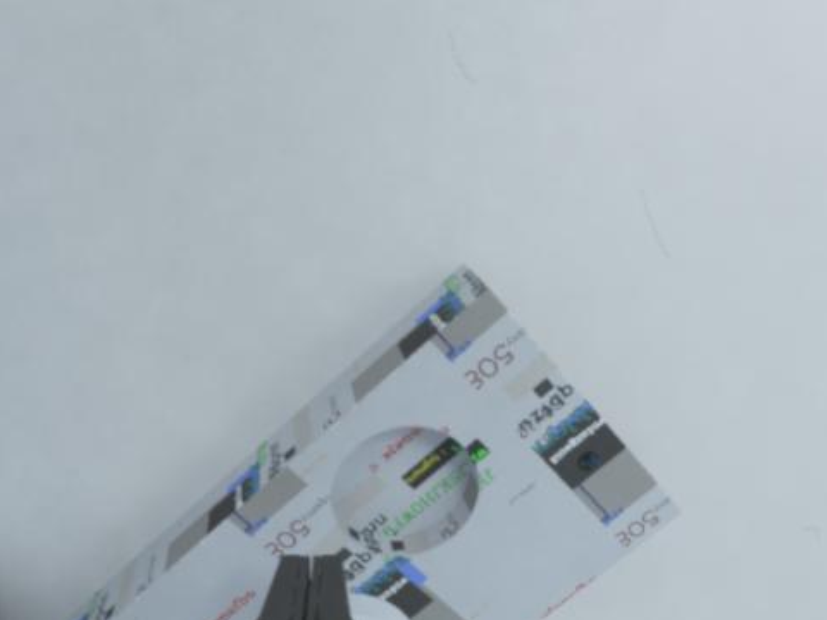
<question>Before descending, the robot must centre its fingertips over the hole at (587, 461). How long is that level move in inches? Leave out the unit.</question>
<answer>2.9</answer>
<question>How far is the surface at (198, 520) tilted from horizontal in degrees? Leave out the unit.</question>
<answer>90</answer>
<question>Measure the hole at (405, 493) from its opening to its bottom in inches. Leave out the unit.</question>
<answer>0.4</answer>
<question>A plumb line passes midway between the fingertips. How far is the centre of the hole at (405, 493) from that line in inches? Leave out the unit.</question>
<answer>1.0</answer>
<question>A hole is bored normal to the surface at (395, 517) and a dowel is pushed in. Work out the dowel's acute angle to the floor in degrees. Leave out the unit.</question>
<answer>90</answer>
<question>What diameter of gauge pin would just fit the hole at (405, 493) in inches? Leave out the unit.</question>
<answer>1.5</answer>
